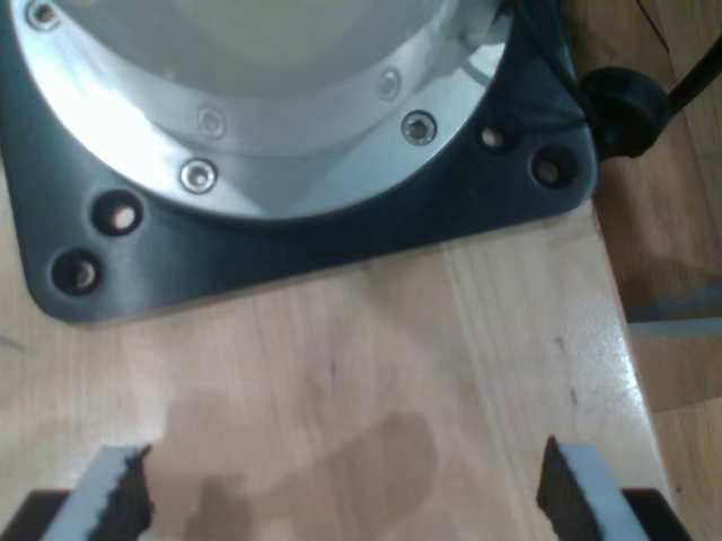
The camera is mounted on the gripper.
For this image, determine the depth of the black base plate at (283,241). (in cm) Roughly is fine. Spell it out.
eighteen centimetres
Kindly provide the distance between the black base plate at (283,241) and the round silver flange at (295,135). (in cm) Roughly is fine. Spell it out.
three centimetres
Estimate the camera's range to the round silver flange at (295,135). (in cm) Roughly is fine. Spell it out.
sixteen centimetres
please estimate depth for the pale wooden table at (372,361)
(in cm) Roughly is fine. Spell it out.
eighteen centimetres
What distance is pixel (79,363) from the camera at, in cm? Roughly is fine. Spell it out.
seventeen centimetres
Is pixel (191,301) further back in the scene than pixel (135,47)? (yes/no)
yes
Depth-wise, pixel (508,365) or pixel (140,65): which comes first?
pixel (140,65)
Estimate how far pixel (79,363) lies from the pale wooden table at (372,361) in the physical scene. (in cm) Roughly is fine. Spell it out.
seven centimetres
